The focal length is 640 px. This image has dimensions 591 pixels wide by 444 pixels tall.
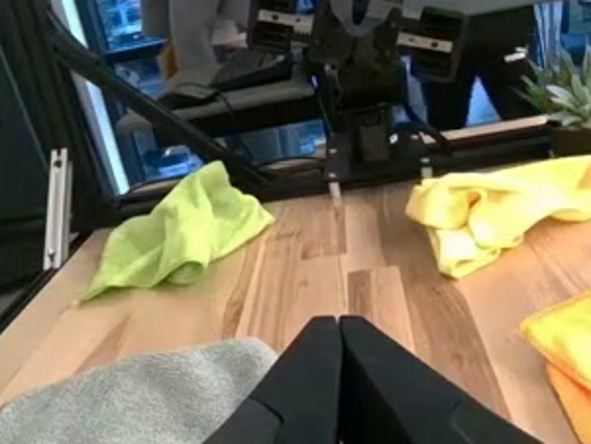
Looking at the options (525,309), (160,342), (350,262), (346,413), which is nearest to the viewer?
(346,413)

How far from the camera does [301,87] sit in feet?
3.67

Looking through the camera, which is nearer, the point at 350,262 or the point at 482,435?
the point at 482,435

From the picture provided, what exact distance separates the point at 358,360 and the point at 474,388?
0.32 meters

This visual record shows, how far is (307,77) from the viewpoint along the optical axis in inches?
45.13

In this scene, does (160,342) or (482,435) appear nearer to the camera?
(482,435)

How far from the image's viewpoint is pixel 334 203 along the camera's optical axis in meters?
0.72

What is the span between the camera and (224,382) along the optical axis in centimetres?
38.6

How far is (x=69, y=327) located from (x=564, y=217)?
1.464ft

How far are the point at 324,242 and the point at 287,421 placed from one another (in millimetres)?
556

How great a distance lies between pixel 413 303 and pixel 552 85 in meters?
0.29

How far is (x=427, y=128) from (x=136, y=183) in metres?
0.38

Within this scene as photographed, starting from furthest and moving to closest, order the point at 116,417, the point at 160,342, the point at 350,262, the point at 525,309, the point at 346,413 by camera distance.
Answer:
the point at 350,262 → the point at 160,342 → the point at 525,309 → the point at 116,417 → the point at 346,413

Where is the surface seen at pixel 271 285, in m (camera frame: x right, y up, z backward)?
(-0.021, -0.056, -0.556)

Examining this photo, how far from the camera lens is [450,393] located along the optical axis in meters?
0.07

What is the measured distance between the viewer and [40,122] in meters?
0.74

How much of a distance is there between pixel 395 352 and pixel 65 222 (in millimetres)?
700

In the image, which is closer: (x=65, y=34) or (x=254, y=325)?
(x=254, y=325)

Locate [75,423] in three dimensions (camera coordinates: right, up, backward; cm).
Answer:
(-14.4, -13.2, -40.8)

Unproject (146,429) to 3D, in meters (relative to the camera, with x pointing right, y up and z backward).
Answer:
(-0.093, -0.129, -0.388)

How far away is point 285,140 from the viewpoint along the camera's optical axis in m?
1.12

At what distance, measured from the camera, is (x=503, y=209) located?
0.55 metres

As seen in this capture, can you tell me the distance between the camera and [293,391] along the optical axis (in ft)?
0.24
